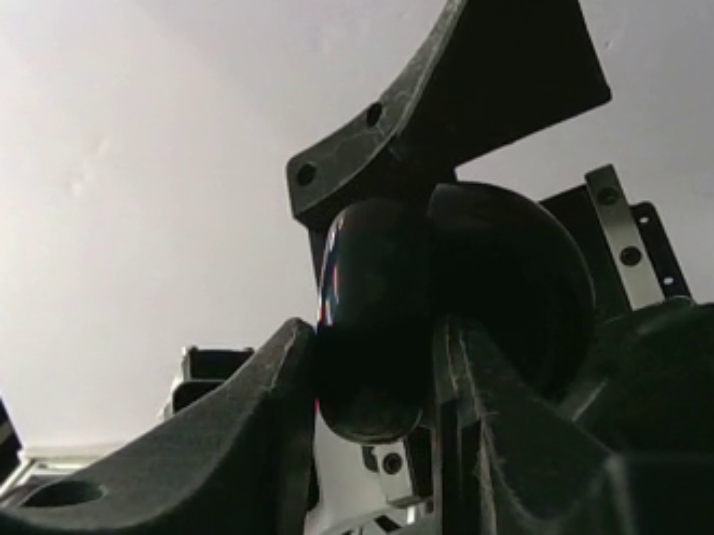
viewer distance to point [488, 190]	0.156 m
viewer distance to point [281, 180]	0.888 m
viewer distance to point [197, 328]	1.007 m
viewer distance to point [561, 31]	0.200 m
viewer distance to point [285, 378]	0.113 m
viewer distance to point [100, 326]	1.044 m
